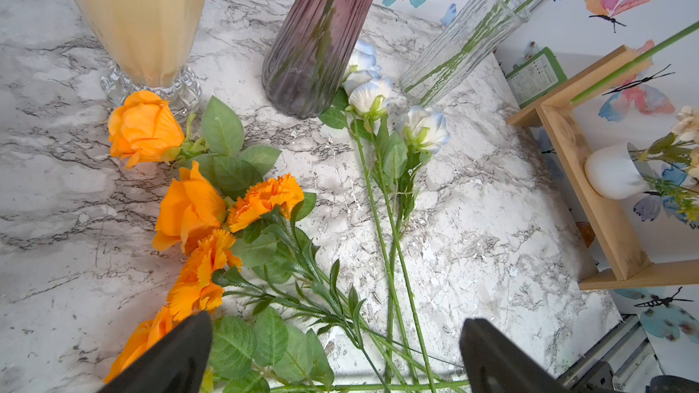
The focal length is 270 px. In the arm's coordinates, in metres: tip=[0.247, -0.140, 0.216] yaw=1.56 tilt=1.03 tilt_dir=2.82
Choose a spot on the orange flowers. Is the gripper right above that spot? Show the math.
Orange flowers: pixel (191, 215)
Spot straight below the gripper: (243, 329)
Gap right in the image ≈ -0.061 m
Gap up in the image ≈ 0.081 m
Image right, in the arm's axes = (cos(yaw), sin(yaw)) = (cos(1.56), sin(1.56)) = (0.011, 1.000)
Image up, in the arm's axes = (-sin(yaw), cos(yaw)) = (-1.000, 0.011)
Move = gap right * image right + gap up * image up = -0.061 * (0.011, 1.000) + 0.081 * (-1.000, 0.011) = (-0.082, -0.060) m
Target = tip + move = (0.247, -0.140) + (-0.082, -0.060) = (0.165, -0.200) m
Length of the move = sqrt((-0.082)^2 + (-0.060)^2) = 0.102 m
Lined up (within 0.02 m)? 0.102 >= 0.02, so no
